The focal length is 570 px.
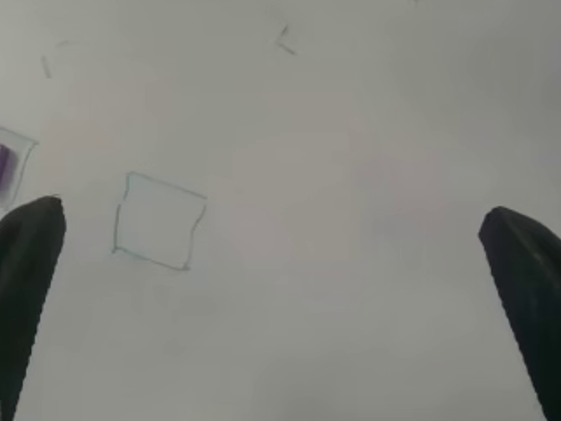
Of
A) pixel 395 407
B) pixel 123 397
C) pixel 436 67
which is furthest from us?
pixel 436 67

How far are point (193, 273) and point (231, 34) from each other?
5.92 inches

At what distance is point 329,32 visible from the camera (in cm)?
36.9

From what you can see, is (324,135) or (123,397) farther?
(324,135)

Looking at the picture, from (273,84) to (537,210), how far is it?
0.618ft

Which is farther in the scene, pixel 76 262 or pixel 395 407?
pixel 395 407

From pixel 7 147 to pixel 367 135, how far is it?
0.724ft

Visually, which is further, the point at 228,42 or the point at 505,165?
the point at 505,165

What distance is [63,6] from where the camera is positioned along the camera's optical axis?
1.121ft

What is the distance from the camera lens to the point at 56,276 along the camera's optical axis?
1.069 ft

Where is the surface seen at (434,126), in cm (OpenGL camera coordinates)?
(9.7, 5.3, -37.5)

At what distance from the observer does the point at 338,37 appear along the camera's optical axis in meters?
0.370

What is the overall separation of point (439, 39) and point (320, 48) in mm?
78

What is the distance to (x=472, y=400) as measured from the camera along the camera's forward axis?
362 mm

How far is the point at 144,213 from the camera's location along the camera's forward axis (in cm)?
33.9

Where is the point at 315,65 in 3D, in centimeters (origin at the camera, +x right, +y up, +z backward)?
(2.1, 9.0, -36.6)

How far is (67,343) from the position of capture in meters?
0.323

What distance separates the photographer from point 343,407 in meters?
0.347

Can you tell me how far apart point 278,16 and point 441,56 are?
0.108 metres

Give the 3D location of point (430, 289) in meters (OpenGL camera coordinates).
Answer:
(0.094, -0.050, -0.365)

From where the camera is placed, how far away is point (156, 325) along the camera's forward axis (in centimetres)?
33.3

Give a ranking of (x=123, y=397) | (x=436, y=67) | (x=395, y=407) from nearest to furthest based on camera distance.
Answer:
1. (x=123, y=397)
2. (x=395, y=407)
3. (x=436, y=67)

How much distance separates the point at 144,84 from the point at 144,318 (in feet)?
0.468
